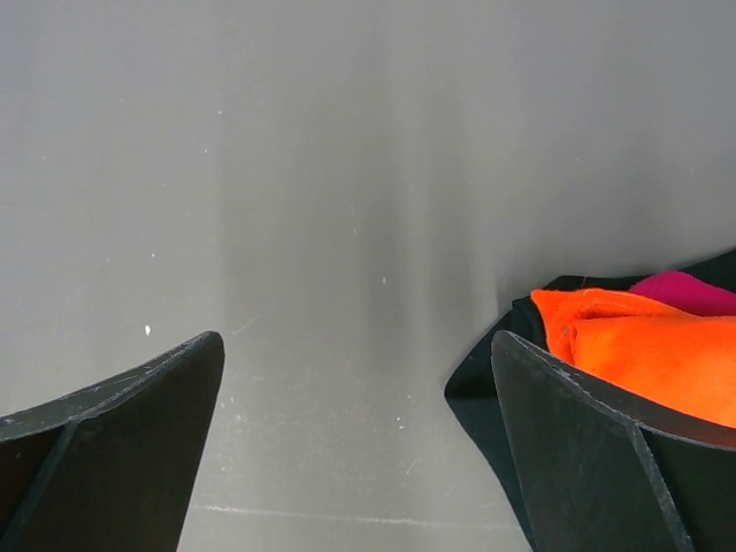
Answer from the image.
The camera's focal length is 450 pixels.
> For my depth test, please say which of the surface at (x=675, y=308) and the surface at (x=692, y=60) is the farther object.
The surface at (x=692, y=60) is further away.
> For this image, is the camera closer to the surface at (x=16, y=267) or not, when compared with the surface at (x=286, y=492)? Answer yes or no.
no
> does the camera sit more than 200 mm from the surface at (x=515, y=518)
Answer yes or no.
yes
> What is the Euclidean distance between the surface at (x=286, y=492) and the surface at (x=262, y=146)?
roughly 223 mm
